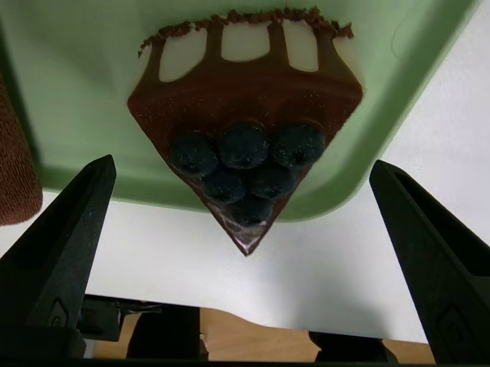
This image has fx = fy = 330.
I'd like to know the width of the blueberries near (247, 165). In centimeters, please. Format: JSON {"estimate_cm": 1.5}
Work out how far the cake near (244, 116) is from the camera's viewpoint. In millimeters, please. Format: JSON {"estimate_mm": 97}
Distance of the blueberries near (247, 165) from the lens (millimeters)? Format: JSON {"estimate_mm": 101}
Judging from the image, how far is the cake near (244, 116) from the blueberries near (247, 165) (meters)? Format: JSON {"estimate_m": 0.015}
